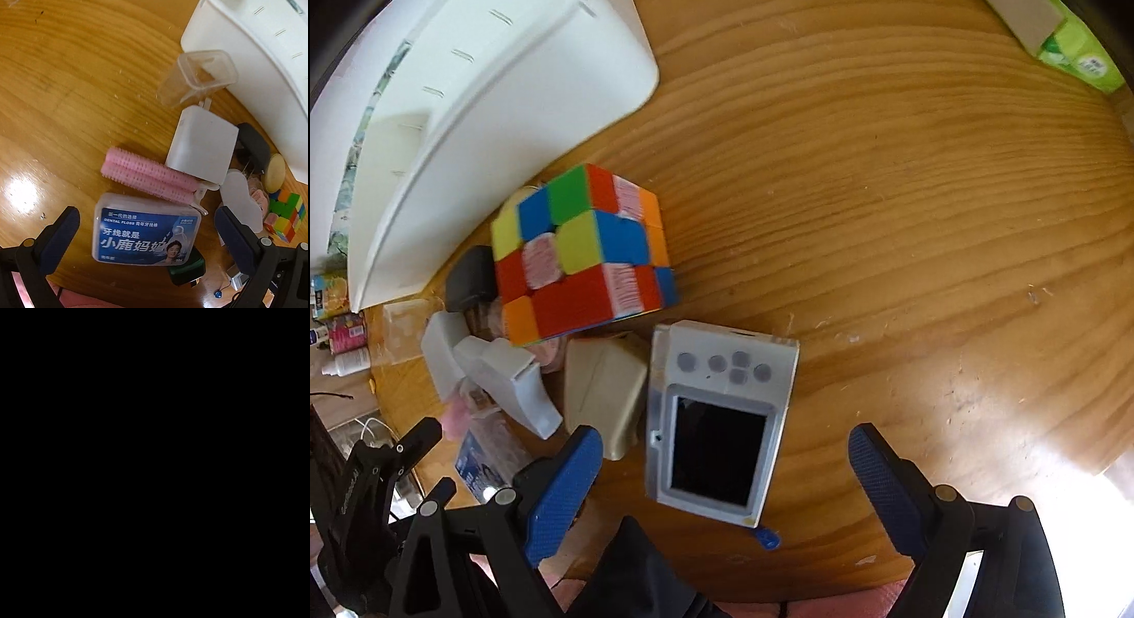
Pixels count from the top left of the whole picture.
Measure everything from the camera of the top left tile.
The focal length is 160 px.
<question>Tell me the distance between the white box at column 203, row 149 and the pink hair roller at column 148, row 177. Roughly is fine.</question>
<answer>~5 cm</answer>
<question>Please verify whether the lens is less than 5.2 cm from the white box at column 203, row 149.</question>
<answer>no</answer>
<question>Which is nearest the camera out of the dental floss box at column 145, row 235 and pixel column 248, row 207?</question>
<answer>the dental floss box at column 145, row 235</answer>
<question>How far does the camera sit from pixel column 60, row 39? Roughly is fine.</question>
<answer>~12 cm</answer>
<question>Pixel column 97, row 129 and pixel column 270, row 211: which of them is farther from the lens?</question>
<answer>pixel column 270, row 211</answer>
